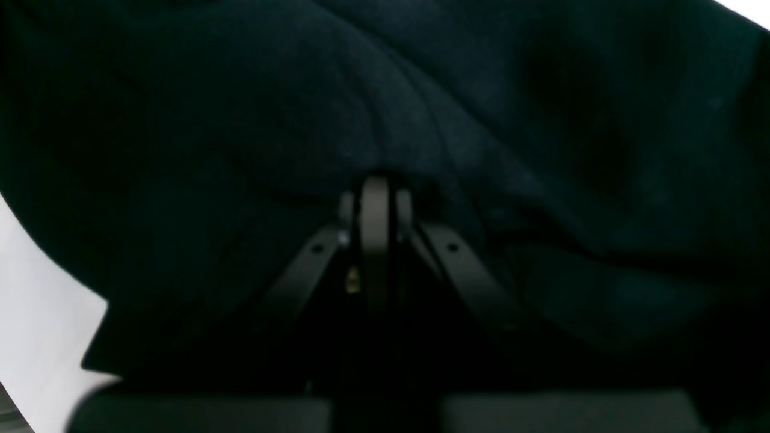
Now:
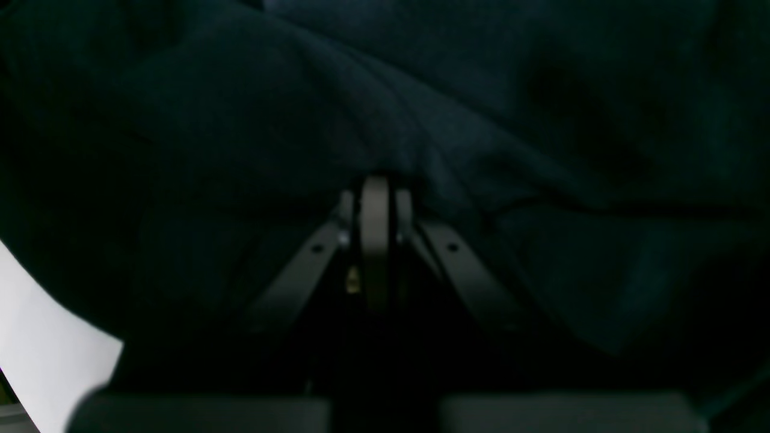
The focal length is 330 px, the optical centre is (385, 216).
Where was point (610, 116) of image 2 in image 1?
[544, 91]
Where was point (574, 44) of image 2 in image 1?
[511, 22]
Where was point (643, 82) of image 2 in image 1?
[574, 60]
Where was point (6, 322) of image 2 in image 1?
out of view
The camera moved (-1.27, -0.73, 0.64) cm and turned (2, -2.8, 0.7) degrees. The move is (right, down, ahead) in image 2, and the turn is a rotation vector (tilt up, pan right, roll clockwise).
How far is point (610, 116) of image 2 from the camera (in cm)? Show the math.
Same point in image 1: (544, 91)
Lens distortion: small
With the camera's turn undone = (544, 91) rotated by (-2, 2.8, -0.7) degrees = (561, 99)
Disparity in x = 561 - 610 = -49 px
Pixels from centre = 561 - 385 = 176 px
Depth = (focal length * move right - pixels from centre * move ahead) / disparity = (330 * (-1.27) - 176 * 0.64) / (-49) = (-419.1 - 112.64) / (-49) = -531.74 / (-49) = 10.9 cm
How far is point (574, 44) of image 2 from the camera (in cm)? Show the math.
Same point in image 1: (511, 22)
Lens distortion: small
With the camera's turn undone = (511, 22) rotated by (-2, 2.8, -0.7) degrees = (525, 32)
Disparity in x = 525 - 574 = -49 px
Pixels from centre = 525 - 385 = 140 px
Depth = (focal length * move right - pixels from centre * move ahead) / disparity = (330 * (-1.27) - 140 * 0.64) / (-49) = (-419.1 - 89.6) / (-49) = -508.7 / (-49) = 10.4 cm
